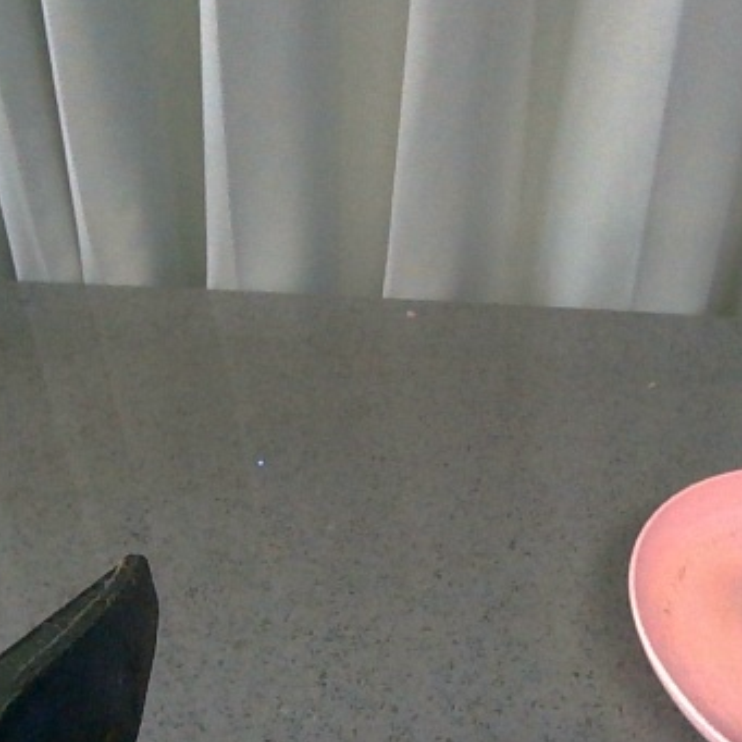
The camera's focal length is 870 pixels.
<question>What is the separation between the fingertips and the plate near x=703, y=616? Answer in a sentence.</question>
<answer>The fingertips are 0.350 m from the plate near x=703, y=616.</answer>
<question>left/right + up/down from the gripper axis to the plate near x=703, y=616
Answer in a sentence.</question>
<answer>The alignment correction needed for the plate near x=703, y=616 in the gripper's own frame is 0.130 m right and 0.226 m down.</answer>
